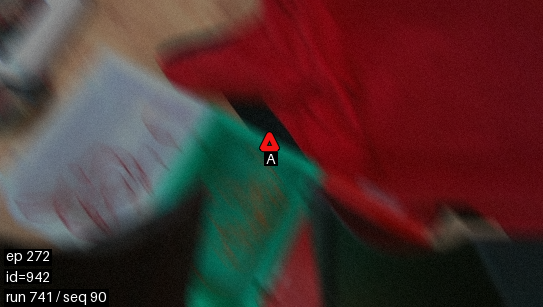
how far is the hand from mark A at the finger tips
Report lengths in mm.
118
